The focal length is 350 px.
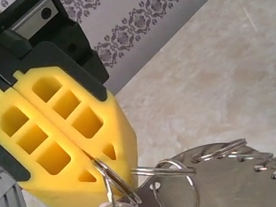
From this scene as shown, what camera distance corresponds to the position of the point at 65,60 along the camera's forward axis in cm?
14.8

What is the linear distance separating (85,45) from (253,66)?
464 mm

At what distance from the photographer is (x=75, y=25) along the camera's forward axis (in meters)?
0.189

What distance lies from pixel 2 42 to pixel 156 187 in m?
0.093

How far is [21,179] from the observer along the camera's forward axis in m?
0.129

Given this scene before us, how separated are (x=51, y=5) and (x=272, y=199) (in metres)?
0.136

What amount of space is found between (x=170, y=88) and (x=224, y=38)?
0.489ft

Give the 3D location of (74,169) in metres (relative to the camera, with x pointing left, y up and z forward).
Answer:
(0.024, -0.025, 0.130)

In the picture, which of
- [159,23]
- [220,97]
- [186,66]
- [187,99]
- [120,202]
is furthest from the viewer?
[159,23]

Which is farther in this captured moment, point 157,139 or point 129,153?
point 157,139

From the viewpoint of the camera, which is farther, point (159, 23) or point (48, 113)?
point (159, 23)

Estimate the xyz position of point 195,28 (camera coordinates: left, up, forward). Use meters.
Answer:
(-0.133, 0.172, 0.813)

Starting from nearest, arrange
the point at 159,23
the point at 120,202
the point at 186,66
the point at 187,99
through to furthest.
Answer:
the point at 120,202 < the point at 187,99 < the point at 186,66 < the point at 159,23

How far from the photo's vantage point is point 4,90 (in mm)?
144

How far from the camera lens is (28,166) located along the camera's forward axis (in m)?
0.130

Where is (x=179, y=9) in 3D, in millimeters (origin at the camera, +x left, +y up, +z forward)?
(-107, 241, 903)

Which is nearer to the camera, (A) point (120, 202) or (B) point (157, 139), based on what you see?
(A) point (120, 202)

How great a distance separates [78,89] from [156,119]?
0.526 m

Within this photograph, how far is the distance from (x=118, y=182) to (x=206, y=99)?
505 millimetres

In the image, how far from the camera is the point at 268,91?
0.540 m

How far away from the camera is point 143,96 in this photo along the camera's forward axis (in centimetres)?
75.1

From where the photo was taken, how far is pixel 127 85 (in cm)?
82.7

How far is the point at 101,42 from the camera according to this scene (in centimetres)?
83.4
